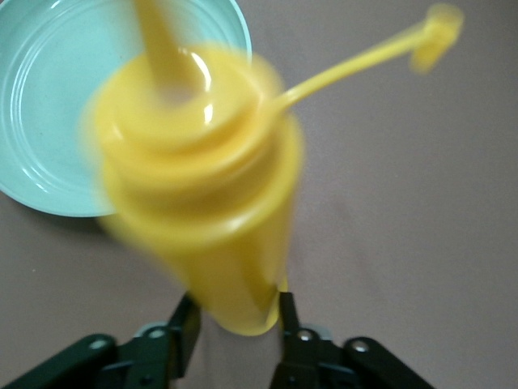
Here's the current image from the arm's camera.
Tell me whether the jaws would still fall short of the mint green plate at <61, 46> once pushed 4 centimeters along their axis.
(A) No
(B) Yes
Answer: B
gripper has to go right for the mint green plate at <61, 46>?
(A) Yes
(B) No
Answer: B
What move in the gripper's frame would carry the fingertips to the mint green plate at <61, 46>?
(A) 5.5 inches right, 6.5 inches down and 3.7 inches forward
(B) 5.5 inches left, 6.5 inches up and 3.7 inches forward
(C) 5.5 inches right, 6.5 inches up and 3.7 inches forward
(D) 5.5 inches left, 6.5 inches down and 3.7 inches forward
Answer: B
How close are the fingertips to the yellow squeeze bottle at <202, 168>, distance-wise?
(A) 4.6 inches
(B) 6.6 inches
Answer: A
